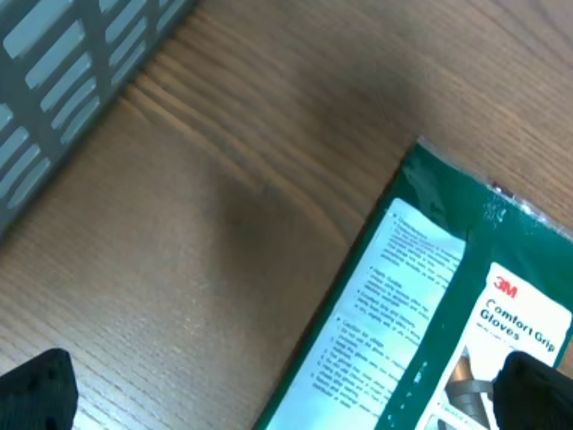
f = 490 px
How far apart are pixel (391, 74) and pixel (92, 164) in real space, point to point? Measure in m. My estimate is 0.195 m.
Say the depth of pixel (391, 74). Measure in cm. Somewhere near 31.8 cm.
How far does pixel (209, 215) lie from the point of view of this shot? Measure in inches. Approximately 11.0 in.
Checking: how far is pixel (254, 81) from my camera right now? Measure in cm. 30.1 cm from the camera.
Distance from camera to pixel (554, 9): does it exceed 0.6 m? no
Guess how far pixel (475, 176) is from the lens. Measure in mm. Around 312 mm.
